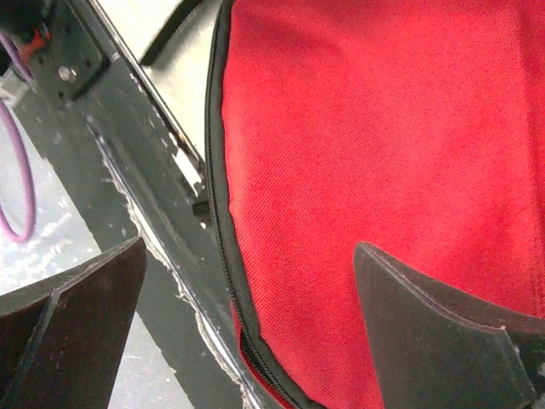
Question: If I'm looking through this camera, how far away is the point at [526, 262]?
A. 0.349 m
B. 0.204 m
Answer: B.

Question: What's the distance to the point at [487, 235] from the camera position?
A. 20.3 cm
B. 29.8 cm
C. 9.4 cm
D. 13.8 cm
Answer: A.

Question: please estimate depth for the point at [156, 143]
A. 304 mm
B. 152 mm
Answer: A.

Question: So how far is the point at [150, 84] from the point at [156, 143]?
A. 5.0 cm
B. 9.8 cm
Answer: A.

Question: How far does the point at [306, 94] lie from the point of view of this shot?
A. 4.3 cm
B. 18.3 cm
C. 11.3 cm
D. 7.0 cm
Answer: B.

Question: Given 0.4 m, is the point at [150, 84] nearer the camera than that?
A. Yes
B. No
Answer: A.

